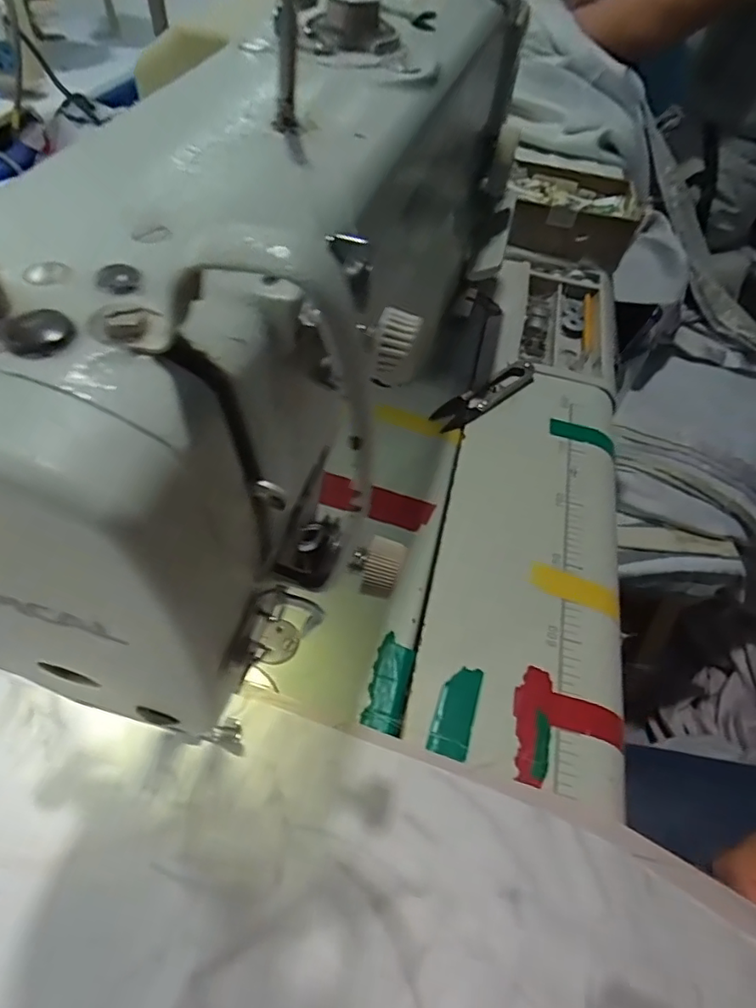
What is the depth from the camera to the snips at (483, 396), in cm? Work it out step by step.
Edge pixels: (440, 430), (534, 368)
True size parallel to the image plane ≈ 8.5 cm
Size in pixels = √((534 − 440)² + (430 − 368)²) = 113 px
Focal length ≈ 570 px
Depth = focal length × true size ÷ size in pixels = 570 × 8.5 ÷ 113 = 42.9 cm
